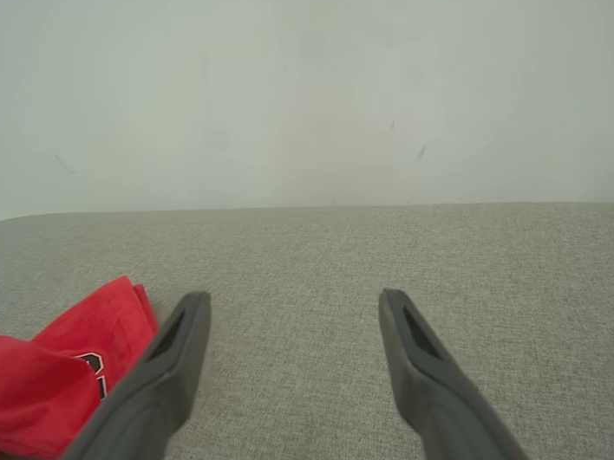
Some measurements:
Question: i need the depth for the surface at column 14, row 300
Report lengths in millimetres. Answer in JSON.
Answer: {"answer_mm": 313}

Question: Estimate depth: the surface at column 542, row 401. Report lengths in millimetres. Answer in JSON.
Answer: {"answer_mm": 169}

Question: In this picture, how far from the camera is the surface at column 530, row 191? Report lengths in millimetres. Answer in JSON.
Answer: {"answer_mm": 475}

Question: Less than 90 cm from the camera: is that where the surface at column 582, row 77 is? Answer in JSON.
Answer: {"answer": true}

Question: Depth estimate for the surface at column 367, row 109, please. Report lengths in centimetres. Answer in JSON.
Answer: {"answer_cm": 49.0}

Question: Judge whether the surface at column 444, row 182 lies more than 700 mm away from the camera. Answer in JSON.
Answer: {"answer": false}

